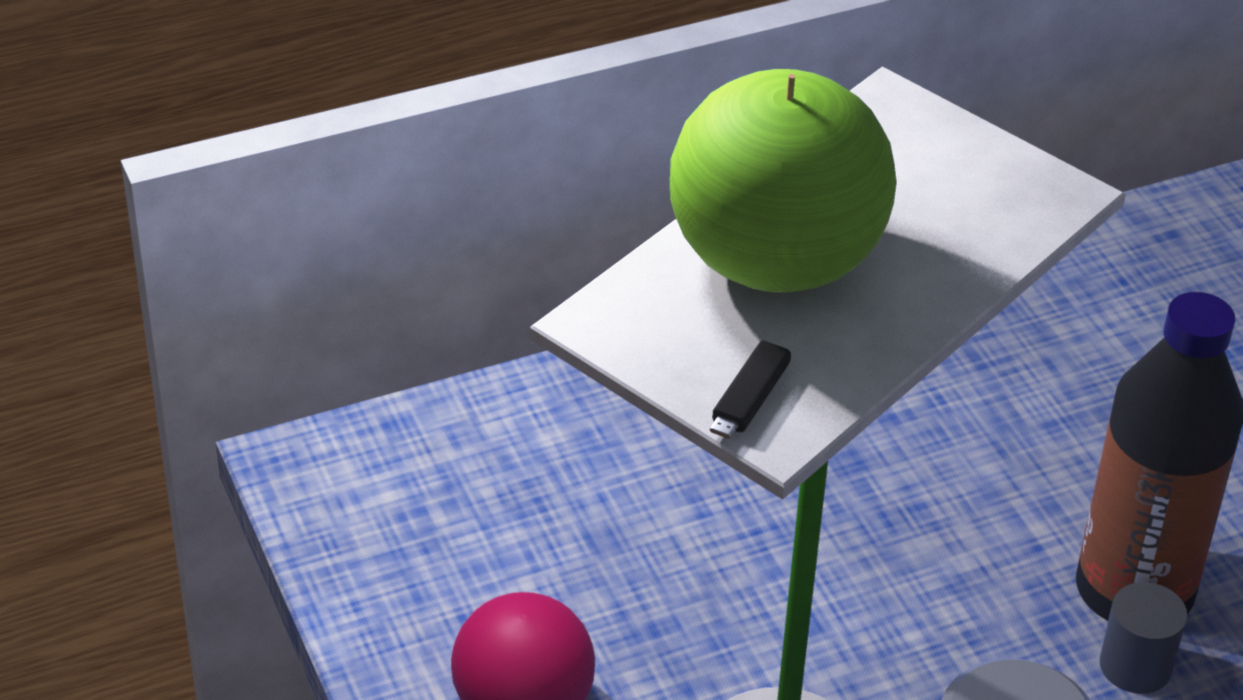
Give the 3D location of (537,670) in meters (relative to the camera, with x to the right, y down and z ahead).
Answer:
(-0.038, 0.144, 1.166)

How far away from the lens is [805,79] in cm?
94.1

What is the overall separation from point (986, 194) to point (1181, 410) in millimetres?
214

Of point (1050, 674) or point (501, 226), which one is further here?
point (501, 226)

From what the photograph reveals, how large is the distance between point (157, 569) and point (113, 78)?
0.682 metres

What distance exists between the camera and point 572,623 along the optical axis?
3.888 feet

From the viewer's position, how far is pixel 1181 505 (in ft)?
3.952

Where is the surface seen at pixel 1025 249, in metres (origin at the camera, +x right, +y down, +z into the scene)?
(0.154, -0.038, 0.990)

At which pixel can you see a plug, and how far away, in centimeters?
(749, 389), 92.0 centimeters

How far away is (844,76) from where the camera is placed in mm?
1474

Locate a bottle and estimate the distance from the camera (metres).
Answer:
[1165, 460], 1.186 metres

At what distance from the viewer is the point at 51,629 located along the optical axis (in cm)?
213.3

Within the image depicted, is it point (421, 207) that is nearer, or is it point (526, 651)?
point (526, 651)

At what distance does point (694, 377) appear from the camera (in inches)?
36.79

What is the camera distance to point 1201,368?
1.166 metres

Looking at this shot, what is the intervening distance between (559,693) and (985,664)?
0.656 ft

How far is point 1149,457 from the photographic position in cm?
119.0

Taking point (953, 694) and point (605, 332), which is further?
point (953, 694)

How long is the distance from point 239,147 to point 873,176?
505 millimetres
